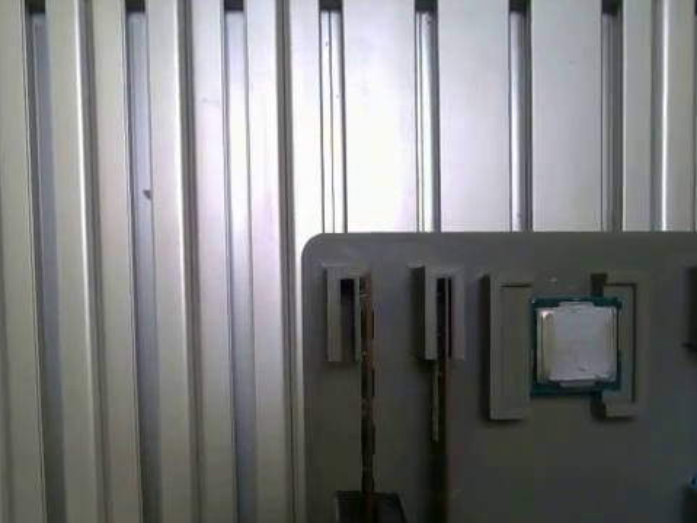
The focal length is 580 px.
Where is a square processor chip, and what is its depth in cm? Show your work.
Position in the image: (575, 332)
Edges: (576, 299), (577, 392)
Apparent size = √((577 - 576)² + (392 - 299)²) = 93 px
Actual size ≈ 3.7 cm
Depth = focal length × actual size / apparent size = 580 × 3.7 / 93 = 23.1 cm
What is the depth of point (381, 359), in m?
0.232
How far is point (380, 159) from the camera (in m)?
0.236
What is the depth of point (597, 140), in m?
0.238
